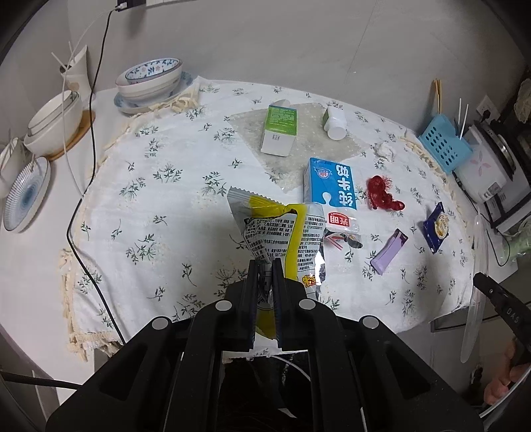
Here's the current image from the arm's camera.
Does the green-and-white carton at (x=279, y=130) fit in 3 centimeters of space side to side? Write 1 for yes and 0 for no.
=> 0
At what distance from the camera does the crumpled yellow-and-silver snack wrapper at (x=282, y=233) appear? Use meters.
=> 0.134 meters
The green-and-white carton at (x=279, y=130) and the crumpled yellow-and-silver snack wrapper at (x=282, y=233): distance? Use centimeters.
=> 20.3 centimeters
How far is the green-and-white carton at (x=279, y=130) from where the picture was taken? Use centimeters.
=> 28.1 centimeters
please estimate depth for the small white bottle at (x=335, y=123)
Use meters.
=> 0.342 meters
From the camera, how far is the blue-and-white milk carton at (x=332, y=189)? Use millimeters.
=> 259 millimeters
